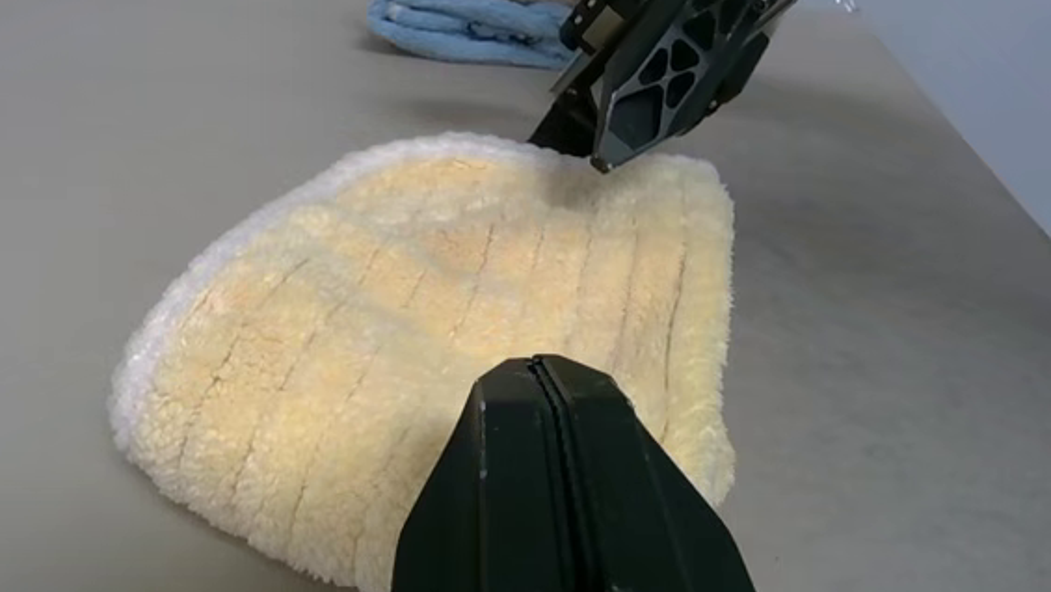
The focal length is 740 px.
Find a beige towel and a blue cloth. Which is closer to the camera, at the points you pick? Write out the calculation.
Beige towel: pixel (292, 384), depth ≈ 14.1 cm
Blue cloth: pixel (438, 21), depth ≈ 39.9 cm
Depths: 14.1 < 39.9
Closer: beige towel
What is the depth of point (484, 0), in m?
0.39
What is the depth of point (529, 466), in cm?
6.9
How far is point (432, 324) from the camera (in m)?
0.17
